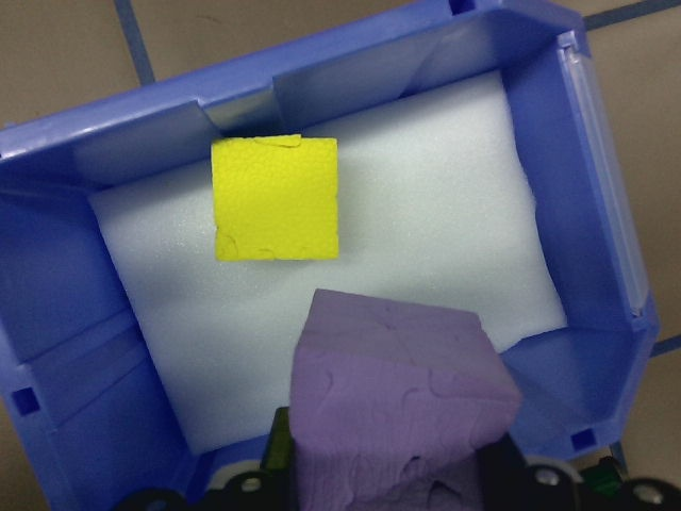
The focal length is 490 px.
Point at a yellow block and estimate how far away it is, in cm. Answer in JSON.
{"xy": [276, 197], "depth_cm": 23.8}
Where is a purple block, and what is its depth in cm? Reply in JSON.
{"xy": [400, 409], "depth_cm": 12.6}
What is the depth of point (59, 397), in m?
0.206
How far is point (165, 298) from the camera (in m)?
0.295
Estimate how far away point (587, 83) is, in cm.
24.4
